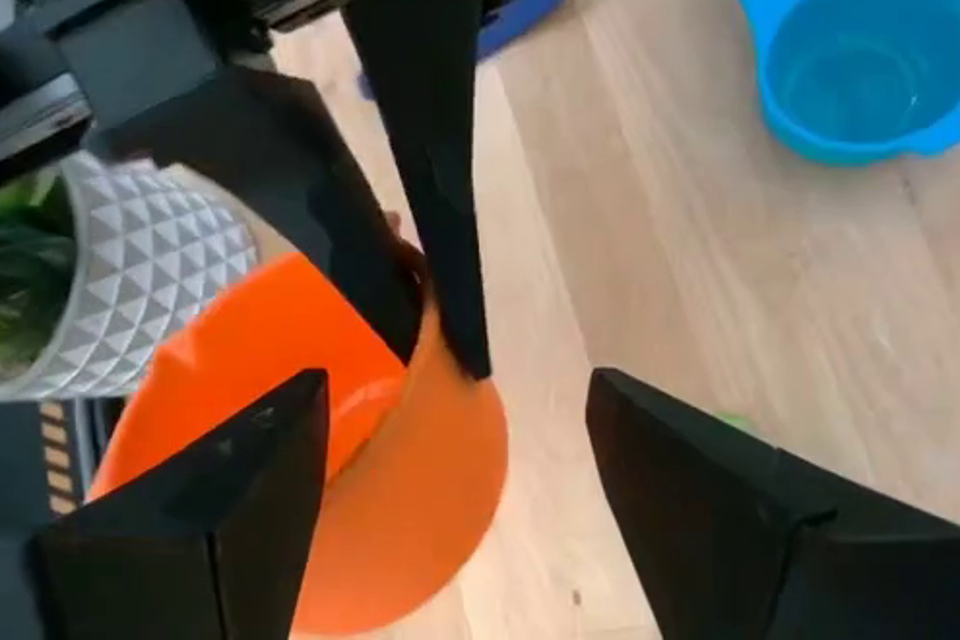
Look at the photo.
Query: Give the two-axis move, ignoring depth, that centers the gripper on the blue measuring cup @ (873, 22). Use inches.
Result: 6.9 inches to the right; 2.9 inches up
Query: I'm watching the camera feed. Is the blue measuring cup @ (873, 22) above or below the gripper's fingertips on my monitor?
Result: above
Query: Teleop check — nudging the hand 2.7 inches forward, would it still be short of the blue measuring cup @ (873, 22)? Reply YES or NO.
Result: YES
